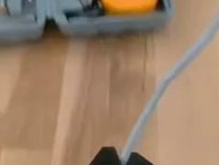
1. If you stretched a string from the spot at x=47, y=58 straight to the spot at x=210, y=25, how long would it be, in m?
About 0.173 m
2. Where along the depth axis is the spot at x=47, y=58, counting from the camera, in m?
About 0.351 m
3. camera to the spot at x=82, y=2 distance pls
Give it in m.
About 0.371 m
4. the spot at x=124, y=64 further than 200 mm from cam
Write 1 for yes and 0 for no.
1
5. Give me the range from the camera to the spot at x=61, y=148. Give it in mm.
About 293 mm
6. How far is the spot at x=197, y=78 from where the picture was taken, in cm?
About 34.1 cm
